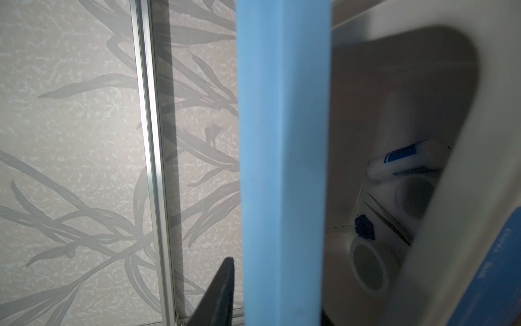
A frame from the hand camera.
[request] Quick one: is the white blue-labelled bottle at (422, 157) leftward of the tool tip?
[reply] No
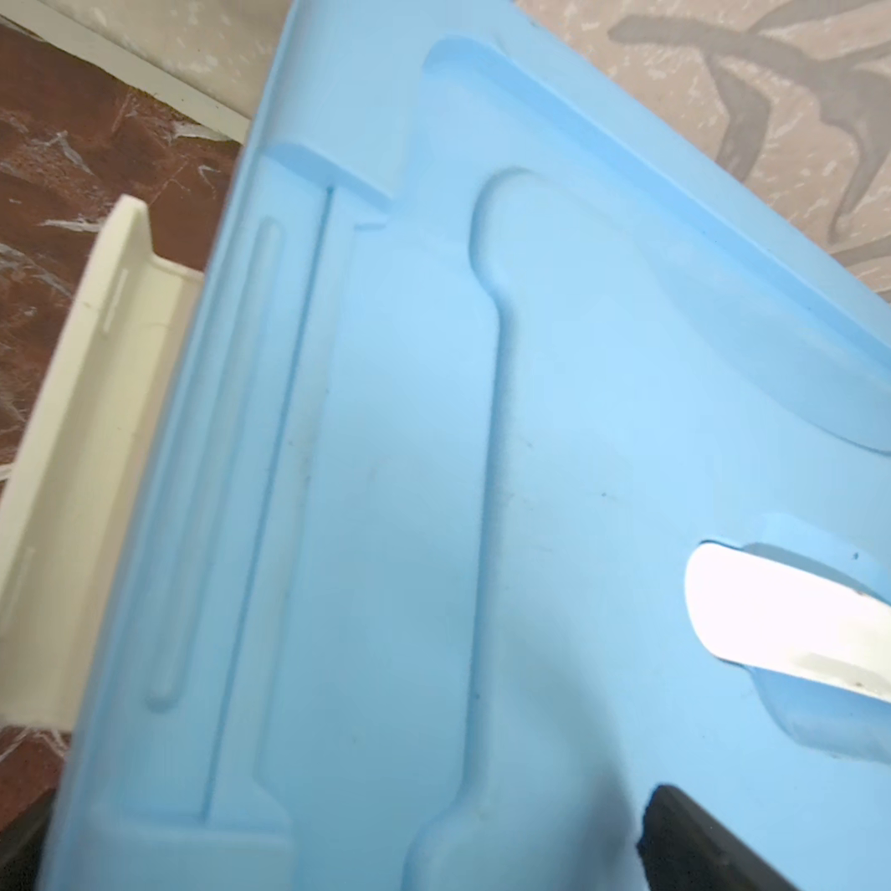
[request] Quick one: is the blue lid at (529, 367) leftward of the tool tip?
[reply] No
